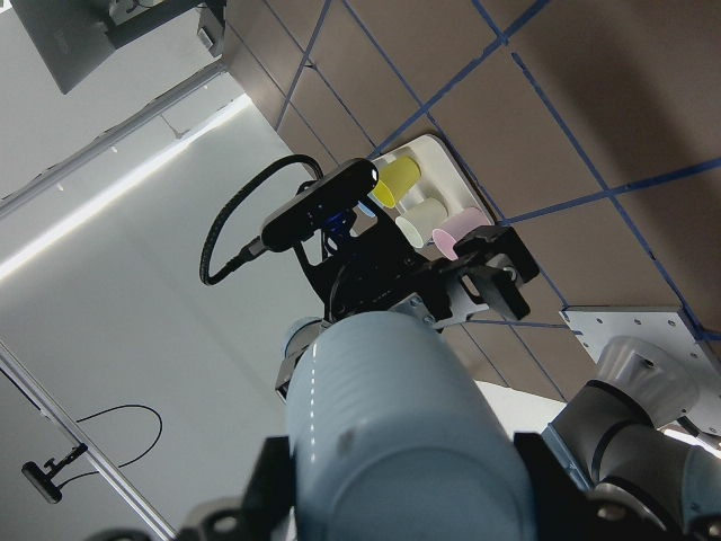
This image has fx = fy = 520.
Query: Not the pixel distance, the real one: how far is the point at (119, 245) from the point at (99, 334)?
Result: 37.9 centimetres.
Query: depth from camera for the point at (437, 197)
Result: 103.5 centimetres.
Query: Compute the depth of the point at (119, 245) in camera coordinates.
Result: 219.8 centimetres.
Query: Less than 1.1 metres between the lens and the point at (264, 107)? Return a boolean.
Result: False
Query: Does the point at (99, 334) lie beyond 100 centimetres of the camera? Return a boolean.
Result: True
